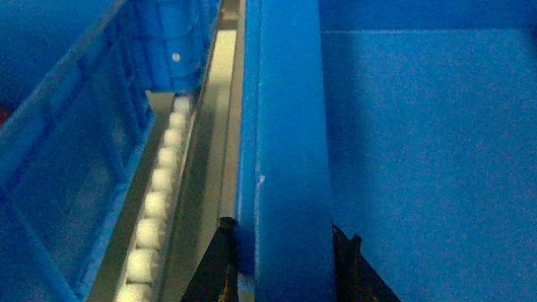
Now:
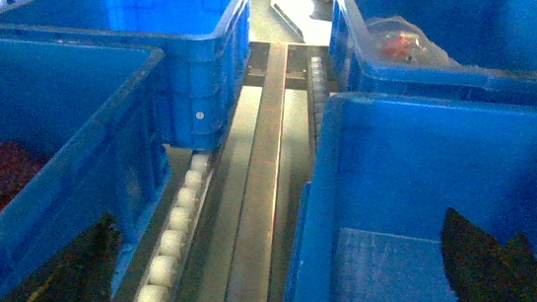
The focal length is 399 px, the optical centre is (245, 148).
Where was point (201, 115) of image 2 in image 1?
[177, 57]
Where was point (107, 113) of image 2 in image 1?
[80, 53]
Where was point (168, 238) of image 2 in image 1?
[159, 176]
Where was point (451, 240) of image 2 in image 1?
on the gripper
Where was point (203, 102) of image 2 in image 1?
[177, 42]
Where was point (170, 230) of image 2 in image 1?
[160, 169]
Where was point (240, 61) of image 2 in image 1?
[213, 4]
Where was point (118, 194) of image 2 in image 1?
[104, 136]
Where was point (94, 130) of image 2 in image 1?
[68, 69]
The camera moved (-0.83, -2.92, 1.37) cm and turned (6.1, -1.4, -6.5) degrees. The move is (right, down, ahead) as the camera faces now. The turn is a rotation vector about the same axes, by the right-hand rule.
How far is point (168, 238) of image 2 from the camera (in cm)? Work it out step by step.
Match in image 1: (159, 176)
Lens distortion: small
Corrected for the turn = (159, 176) rotated by (-6.1, 1.4, 6.5) degrees = (163, 209)
Shift in y = 209 − 238 = -29 px
Pixels from centre = 209 − 148 = 61 px
Depth = (focal length × move down − pixels from centre × move ahead) ÷ shift = (399 × (-2.92) − 61 × 1.37) ÷ (-29) = (-1165.08 − 83.57) ÷ (-29) = -1248.65 ÷ (-29) = 43.1 cm
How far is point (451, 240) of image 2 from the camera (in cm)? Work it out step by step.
Match in image 1: it moves with the camera, so can't triangulate
Depth ≈ 10.3 cm
